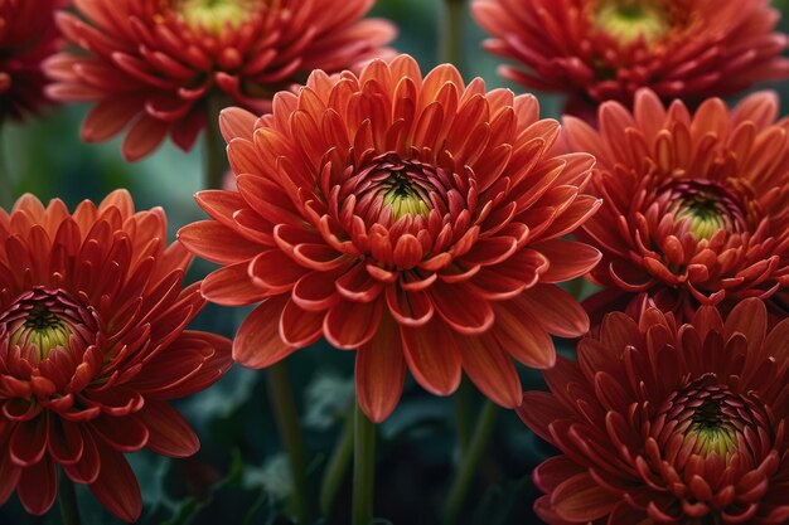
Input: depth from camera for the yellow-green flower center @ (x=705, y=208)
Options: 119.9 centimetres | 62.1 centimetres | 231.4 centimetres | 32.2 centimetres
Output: 32.2 centimetres
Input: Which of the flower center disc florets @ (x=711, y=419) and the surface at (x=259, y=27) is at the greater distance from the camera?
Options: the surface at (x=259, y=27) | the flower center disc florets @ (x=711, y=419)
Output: the surface at (x=259, y=27)
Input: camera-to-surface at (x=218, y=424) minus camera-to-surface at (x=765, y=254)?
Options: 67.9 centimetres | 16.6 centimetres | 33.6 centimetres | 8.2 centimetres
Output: 8.2 centimetres
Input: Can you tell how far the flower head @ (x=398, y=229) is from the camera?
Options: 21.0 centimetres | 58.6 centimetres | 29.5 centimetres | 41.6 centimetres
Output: 29.5 centimetres
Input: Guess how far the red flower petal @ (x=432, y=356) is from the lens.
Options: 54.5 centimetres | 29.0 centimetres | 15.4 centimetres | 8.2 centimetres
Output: 29.0 centimetres
